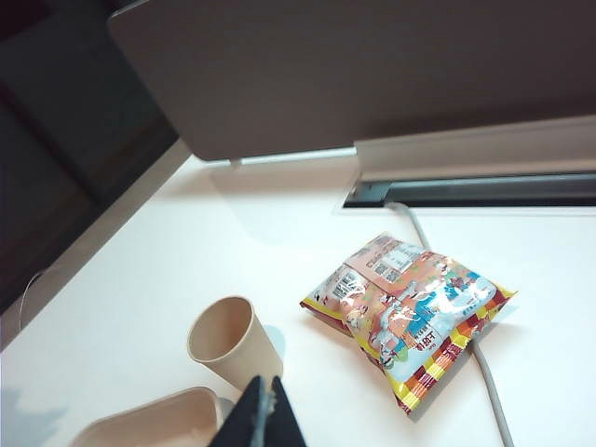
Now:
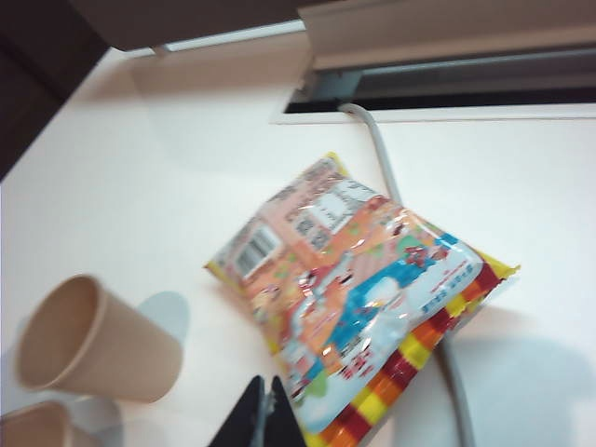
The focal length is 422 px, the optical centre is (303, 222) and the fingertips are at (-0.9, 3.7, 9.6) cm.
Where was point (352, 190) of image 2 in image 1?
[411, 248]
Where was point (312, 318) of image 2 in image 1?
[394, 317]
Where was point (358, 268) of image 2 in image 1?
[420, 290]
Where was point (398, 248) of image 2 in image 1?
[445, 278]
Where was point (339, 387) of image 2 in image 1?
[415, 356]
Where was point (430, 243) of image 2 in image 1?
[464, 276]
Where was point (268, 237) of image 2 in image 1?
[355, 276]
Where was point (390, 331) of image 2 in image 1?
[444, 324]
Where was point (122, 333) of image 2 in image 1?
[257, 337]
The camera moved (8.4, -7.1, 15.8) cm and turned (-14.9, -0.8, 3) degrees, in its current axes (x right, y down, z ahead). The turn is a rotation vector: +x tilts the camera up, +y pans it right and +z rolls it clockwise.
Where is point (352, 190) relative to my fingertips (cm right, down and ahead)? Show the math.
In image 1: (411, 248)
Lens distortion: small
Corrected for the turn = (411, 248) rotated by (14.9, 0.8, -3) degrees = (418, 131)
Parallax in x = 418 - 352 = 66 px
Pixels from centre = 418 - 303 = 115 px
Depth = (focal length * move right - pixels from centre * move ahead) / parallax = (422 * 8.4 - 115 * 15.8) / 66 = (3544.8 - 1817) / 66 = 1727.8 / 66 = 26.2 cm
Right of the camera = (x - centre x) * depth / focal length = (352 - 303) * 26.2 / 422 = 3.0 cm
Down from the camera = (y - centre y) * depth / focal length = (190 - 222) * 26.2 / 422 = -2.0 cm
From the fingertips = (right, down, depth) - fingertips = (3.0, -2.0, 26.2) - (-0.9, 3.7, 9.6) = (3.9, -5.7, 16.6) cm
Between the fingers? no
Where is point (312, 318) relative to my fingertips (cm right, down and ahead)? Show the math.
In image 1: (394, 317)
Lens distortion: small
Corrected for the turn = (394, 317) rotated by (14.9, 0.8, -3) degrees = (400, 201)
Parallax in y = 201 - 318 = -117 px
Pixels from centre = 201 - 222 = -21 px
Depth = (focal length * move down - pixels from centre * move ahead) / parallax = (422 * (-7.1) - (-21) * 15.8) / (-117) = (-2996.2 - (-331.8)) / (-117) = -2664.4 / (-117) = 22.8 cm
Right of the camera = (x - centre x) * depth / focal length = (312 - 303) * 22.8 / 422 = 0.5 cm
Down from the camera = (y - centre y) * depth / focal length = (318 - 222) * 22.8 / 422 = 5.2 cm
From the fingertips = (right, down, depth) - fingertips = (0.5, 5.2, 22.8) - (-0.9, 3.7, 9.6) = (1.4, 1.5, 13.2) cm
Between the fingers? no
